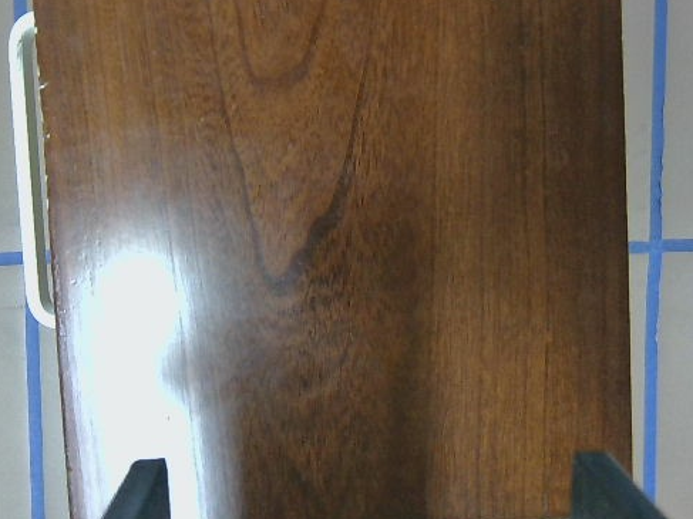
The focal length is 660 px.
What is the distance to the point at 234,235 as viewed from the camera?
293 mm

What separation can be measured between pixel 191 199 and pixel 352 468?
143 mm

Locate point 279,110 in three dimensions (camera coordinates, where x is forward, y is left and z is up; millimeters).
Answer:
(289, 30, 67)

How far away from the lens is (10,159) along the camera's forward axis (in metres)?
0.49

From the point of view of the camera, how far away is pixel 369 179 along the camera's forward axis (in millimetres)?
295

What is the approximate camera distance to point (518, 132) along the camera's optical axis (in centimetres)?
29.8

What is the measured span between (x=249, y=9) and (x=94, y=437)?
204 millimetres

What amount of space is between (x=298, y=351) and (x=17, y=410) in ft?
1.05

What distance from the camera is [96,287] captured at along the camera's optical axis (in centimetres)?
29.0

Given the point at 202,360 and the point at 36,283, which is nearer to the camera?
the point at 202,360

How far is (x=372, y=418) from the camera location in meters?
0.31

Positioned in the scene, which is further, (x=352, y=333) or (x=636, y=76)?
(x=636, y=76)

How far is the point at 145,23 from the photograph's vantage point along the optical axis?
0.921 ft

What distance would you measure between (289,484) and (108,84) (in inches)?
7.79

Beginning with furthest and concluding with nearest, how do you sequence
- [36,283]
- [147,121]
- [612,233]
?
[36,283] → [612,233] → [147,121]

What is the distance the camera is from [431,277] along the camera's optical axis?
0.989 feet

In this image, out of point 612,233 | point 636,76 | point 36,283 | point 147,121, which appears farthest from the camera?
point 636,76

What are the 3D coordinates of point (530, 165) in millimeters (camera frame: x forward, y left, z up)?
(300, -83, 43)

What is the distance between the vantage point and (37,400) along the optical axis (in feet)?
1.67

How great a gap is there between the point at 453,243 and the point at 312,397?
0.10 metres

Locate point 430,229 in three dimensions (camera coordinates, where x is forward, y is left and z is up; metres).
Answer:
(0.299, -0.038, 0.014)
